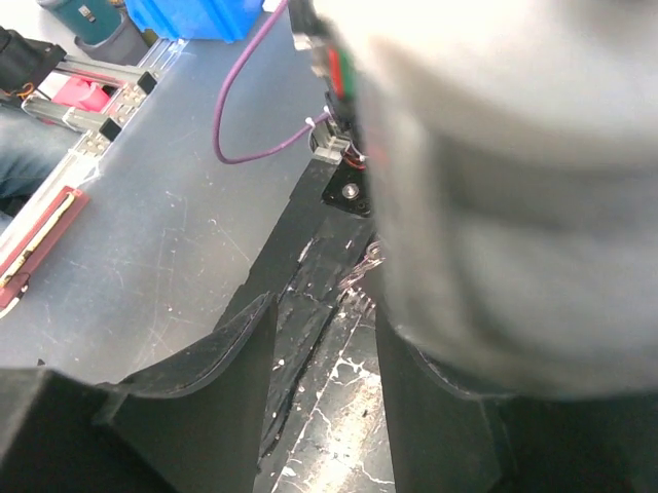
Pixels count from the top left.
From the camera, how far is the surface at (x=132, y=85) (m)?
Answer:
0.712
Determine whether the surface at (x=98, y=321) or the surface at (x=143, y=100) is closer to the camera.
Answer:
surface at (x=98, y=321)
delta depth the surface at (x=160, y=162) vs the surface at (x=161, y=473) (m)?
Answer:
0.572
